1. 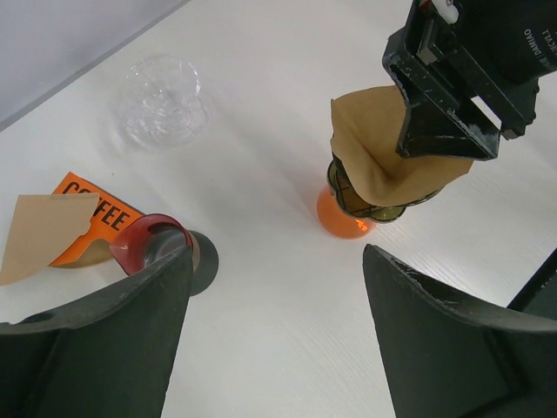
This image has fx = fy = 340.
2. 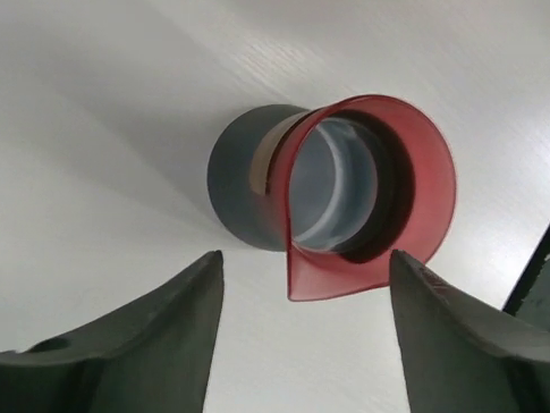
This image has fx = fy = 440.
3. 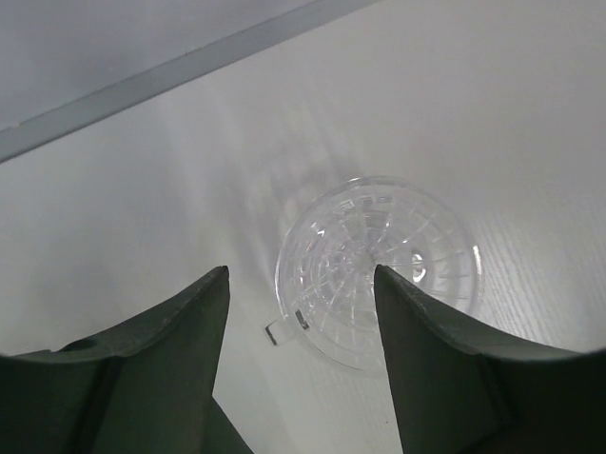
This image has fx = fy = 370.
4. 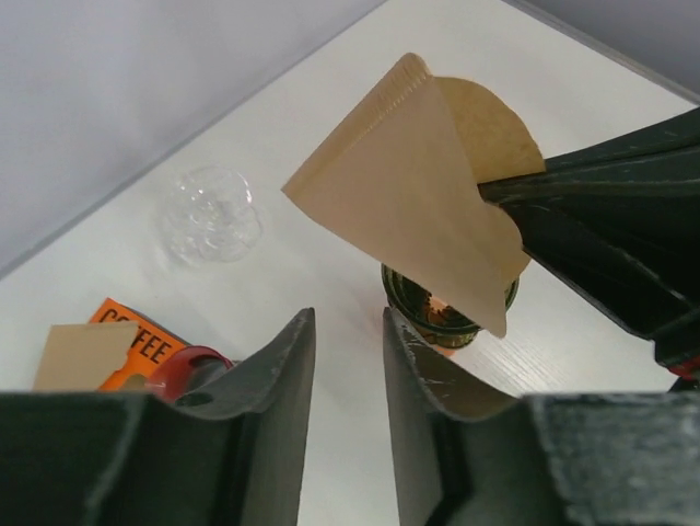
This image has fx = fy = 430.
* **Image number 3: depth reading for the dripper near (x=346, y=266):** 27.0 centimeters
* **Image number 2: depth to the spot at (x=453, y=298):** 9.9 centimeters
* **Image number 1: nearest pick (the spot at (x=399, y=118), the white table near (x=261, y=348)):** The spot at (x=399, y=118)
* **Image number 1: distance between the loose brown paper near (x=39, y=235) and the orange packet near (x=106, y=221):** 8.3 centimeters
